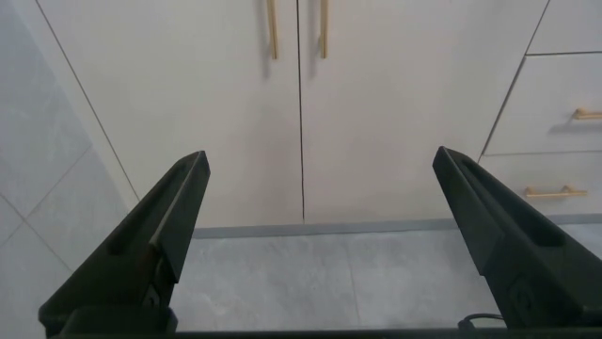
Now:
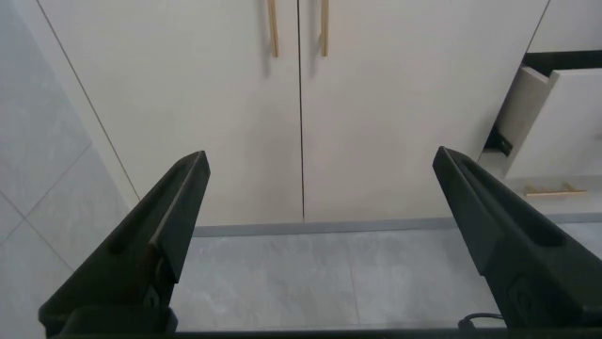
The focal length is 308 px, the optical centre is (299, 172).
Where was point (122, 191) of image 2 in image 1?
[122, 193]
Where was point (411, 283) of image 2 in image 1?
[411, 285]
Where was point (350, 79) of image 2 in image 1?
[349, 81]
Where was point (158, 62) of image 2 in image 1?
[158, 64]
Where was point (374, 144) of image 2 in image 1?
[374, 145]
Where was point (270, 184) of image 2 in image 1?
[270, 185]
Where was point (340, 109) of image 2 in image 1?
[340, 111]
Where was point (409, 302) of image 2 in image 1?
[409, 304]
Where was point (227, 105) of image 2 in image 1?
[226, 107]
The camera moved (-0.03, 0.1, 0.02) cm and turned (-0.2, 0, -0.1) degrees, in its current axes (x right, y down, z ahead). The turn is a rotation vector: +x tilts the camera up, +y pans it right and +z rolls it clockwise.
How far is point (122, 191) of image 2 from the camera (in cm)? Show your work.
Match in image 1: (122, 193)
Lens distortion: small
Without the rotation = (122, 193) rotated by (0.2, 0, 0.1) degrees = (122, 192)
Shift in y = 192 - 191 = 1 px, too small to triangulate
Depth by eye ~ 73.6 cm
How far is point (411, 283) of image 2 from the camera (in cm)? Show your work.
Match in image 1: (411, 285)
Lens distortion: small
Without the rotation = (411, 285) rotated by (0.2, 0, 0.1) degrees = (411, 284)
Shift in y = 284 - 283 = 1 px, too small to triangulate
Depth by eye ~ 79.2 cm
